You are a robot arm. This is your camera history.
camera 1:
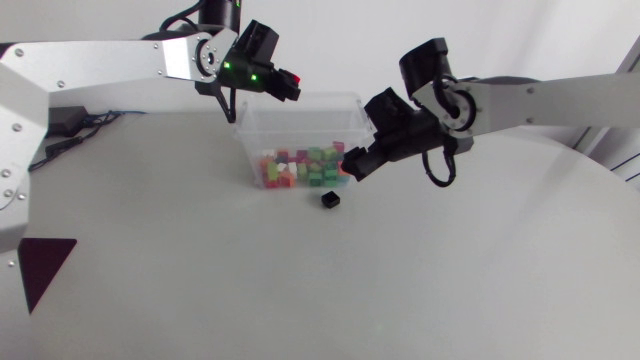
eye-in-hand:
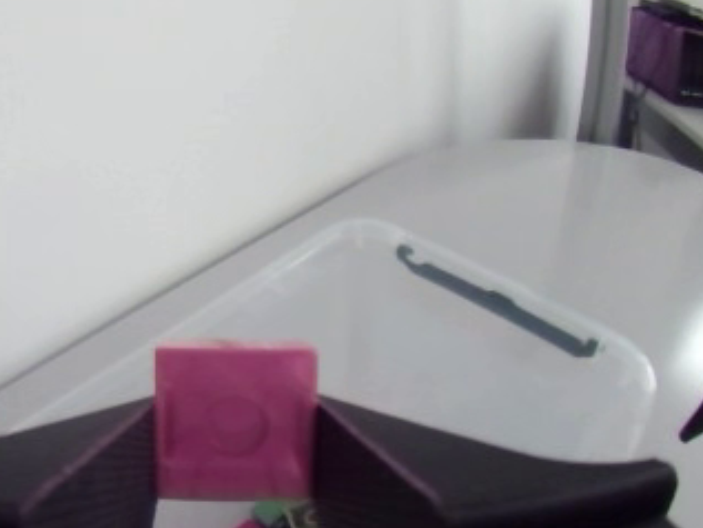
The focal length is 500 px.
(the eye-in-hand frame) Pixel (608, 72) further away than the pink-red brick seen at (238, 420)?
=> yes
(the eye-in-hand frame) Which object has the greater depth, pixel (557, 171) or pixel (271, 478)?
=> pixel (557, 171)
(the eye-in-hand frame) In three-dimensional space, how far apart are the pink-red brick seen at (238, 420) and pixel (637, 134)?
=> 153.1 centimetres
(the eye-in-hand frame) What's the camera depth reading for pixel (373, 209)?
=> 63.6 centimetres
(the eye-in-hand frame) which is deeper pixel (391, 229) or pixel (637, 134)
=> pixel (637, 134)
